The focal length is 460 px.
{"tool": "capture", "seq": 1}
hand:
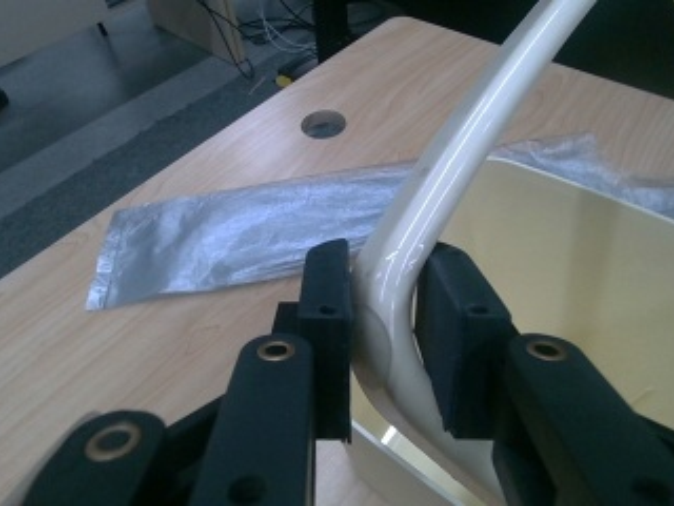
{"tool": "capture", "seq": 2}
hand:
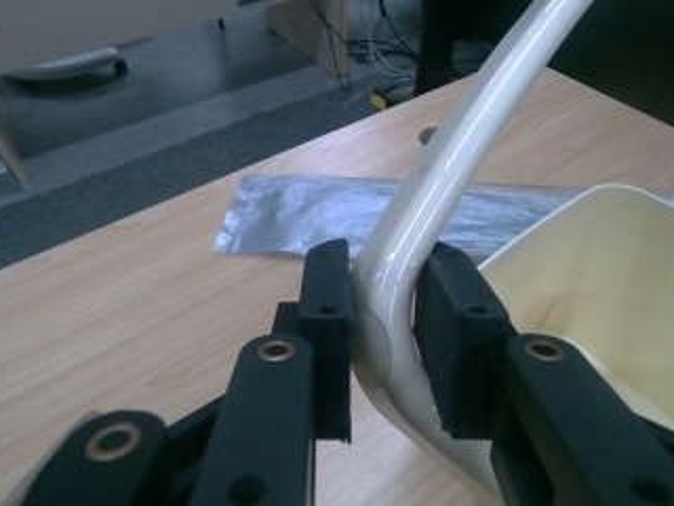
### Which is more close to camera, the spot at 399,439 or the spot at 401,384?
spot at 401,384

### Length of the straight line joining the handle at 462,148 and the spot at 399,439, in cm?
26.1

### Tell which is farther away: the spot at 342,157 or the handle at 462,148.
spot at 342,157

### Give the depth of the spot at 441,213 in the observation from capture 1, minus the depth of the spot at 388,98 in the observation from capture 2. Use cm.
-157.9

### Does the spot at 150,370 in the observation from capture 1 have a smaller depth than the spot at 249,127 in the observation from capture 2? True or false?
true

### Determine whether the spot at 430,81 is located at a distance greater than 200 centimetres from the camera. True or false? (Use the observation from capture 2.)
false

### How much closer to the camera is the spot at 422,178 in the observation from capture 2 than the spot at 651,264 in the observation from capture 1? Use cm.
12.3

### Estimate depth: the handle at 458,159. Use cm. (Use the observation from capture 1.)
9.6

